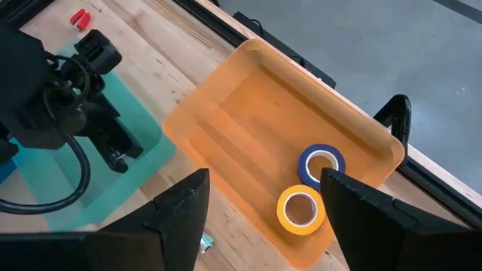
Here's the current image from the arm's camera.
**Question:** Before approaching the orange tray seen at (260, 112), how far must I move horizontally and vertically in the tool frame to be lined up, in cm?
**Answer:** To line the gripper up with the orange tray seen at (260, 112) in its own frame, it should move 1.2cm to the right and 4.5cm down.

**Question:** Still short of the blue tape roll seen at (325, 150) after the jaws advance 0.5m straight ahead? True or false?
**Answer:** False

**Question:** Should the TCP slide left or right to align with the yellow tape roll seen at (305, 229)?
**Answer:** The answer is right.

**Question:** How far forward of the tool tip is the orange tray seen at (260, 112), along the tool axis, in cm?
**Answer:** 27.7cm more.

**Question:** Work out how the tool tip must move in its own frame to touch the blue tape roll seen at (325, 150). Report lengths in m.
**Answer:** The TCP reaches the blue tape roll seen at (325, 150) after a tool-frame translation of 0.098m to the right, 0.080m down and 0.207m forward.

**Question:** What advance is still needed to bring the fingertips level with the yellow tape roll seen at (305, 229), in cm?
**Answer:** That'd be 14.6cm.

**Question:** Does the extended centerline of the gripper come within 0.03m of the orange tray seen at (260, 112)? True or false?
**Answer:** False

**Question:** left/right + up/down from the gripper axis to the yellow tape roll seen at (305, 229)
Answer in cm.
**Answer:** Move the gripper 6.3cm to the right and 15.8cm down.

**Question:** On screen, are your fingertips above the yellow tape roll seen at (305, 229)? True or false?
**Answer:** True.

